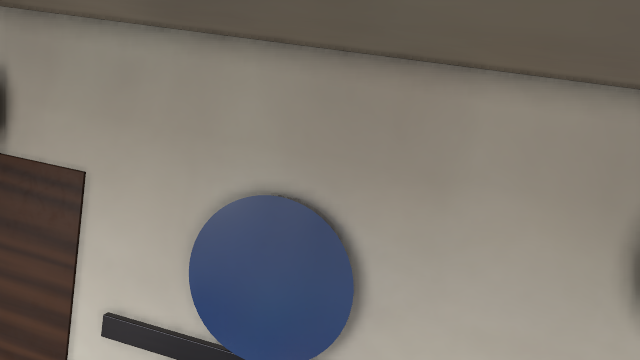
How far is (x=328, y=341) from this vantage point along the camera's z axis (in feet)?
2.257

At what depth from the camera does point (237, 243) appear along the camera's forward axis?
27.95 inches

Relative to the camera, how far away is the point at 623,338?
61.2 cm

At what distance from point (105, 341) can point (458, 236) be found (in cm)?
61.4

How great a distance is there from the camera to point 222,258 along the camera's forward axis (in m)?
0.718

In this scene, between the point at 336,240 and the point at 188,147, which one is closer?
the point at 336,240

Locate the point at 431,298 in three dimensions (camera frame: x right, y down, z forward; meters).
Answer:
(0.157, 0.167, 0.668)

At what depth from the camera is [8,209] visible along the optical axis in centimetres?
83.1

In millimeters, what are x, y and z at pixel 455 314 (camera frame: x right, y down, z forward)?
(190, 188, 662)

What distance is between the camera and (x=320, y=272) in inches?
26.84

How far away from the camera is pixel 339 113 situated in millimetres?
677

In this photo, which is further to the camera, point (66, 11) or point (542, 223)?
point (66, 11)

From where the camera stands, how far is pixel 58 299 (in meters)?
0.822

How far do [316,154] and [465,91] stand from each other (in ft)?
0.732

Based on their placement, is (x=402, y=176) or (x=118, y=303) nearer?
(x=402, y=176)

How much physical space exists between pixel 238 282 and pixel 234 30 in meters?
0.366

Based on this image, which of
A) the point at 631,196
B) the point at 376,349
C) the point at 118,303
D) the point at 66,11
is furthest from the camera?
the point at 118,303

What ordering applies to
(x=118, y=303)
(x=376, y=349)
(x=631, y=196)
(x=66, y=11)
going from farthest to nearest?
(x=118, y=303), (x=66, y=11), (x=376, y=349), (x=631, y=196)

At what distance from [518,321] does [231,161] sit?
46.8 cm

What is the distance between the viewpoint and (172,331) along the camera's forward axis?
0.775 m

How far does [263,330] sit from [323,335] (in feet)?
0.305

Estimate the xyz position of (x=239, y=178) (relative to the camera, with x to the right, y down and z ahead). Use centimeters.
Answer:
(-12.3, -0.2, 72.4)

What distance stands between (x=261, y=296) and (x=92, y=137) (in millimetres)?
385
